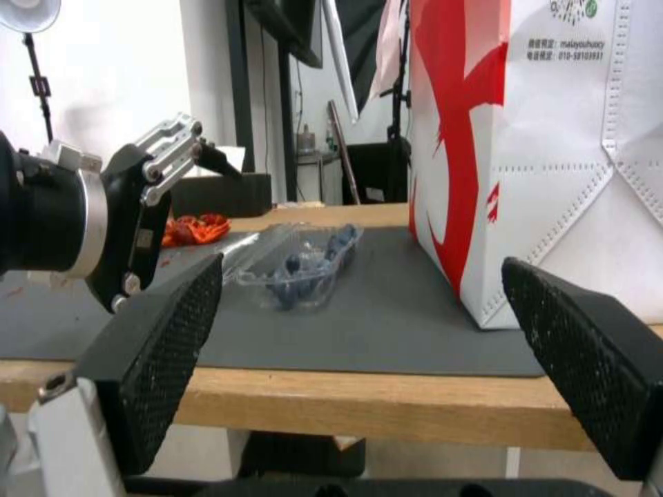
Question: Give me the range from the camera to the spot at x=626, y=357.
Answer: Approx. 2.8 inches

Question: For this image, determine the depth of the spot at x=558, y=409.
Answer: Approx. 7.4 inches

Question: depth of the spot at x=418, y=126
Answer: Approx. 15.0 inches

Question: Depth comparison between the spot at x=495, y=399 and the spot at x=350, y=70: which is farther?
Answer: The spot at x=350, y=70

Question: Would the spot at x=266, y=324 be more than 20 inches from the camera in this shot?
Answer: No

